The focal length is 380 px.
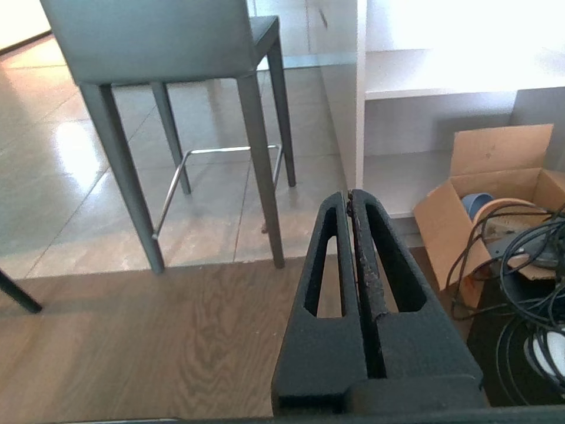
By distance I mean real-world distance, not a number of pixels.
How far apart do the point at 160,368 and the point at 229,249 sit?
384mm

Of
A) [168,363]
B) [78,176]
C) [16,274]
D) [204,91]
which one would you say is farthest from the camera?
[204,91]

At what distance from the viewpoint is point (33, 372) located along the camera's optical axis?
900 mm

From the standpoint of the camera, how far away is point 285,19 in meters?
2.33

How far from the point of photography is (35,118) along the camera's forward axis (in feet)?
7.30

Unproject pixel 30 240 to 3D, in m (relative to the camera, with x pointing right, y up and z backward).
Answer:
(-0.807, -0.092, -1.294)

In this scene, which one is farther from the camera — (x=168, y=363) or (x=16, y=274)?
(x=16, y=274)

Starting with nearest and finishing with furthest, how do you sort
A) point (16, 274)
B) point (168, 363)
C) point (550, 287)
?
point (550, 287), point (168, 363), point (16, 274)

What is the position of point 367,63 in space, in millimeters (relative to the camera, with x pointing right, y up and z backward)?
(224, 390, -975)

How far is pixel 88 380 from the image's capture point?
862 millimetres

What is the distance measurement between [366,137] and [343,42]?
1.145 feet

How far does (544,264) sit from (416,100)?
71.9 cm

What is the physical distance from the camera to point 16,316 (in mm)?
1044

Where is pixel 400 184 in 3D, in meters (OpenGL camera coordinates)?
(0.349, 0.081, -1.091)

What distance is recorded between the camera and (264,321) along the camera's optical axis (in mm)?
920

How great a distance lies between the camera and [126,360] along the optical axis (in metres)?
0.89

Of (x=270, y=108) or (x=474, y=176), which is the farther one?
(x=270, y=108)

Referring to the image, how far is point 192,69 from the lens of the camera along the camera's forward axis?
0.76m

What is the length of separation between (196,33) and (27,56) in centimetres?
358.2

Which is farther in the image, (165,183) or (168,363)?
(165,183)

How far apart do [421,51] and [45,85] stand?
105.85 inches

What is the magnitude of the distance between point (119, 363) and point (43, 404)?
6.08 inches

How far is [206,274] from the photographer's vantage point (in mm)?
1074
